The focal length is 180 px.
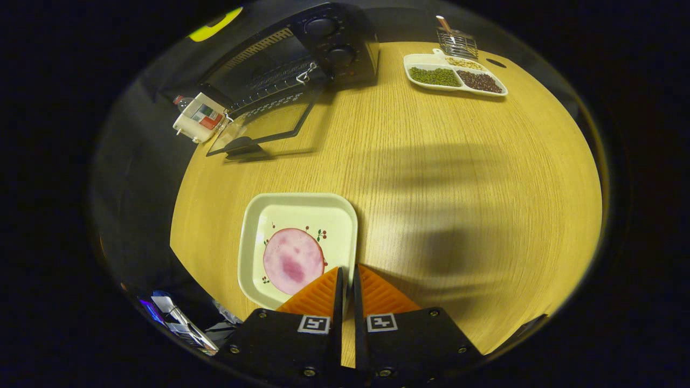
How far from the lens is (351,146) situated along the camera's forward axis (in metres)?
0.187

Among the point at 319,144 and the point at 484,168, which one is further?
the point at 319,144

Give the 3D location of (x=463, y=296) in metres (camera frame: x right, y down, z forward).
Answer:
(0.099, 0.096, 0.098)

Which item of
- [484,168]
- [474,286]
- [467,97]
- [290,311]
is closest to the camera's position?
[290,311]

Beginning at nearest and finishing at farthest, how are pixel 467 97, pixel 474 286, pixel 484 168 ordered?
1. pixel 474 286
2. pixel 484 168
3. pixel 467 97

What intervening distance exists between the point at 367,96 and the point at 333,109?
5.5 centimetres

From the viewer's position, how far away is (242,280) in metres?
0.160

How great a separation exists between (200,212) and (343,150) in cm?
36.3

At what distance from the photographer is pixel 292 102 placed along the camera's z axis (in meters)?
0.203

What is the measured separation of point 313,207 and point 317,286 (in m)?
0.092

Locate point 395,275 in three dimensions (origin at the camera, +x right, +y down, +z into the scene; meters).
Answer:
(0.041, 0.075, 0.129)

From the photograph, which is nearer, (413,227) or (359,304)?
(359,304)

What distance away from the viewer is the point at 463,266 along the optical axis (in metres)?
0.108

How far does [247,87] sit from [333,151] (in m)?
0.351

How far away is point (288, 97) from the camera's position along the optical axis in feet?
0.703

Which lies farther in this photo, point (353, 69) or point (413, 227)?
point (353, 69)

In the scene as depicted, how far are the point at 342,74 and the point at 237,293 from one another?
40.4 centimetres

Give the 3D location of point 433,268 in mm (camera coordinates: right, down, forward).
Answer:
(71, 66, 119)

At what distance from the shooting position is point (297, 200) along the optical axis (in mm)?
176

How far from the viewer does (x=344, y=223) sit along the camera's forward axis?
159 mm

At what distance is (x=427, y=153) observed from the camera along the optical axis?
15.1 centimetres

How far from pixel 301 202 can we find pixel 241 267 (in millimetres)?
122

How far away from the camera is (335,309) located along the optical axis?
0.081m
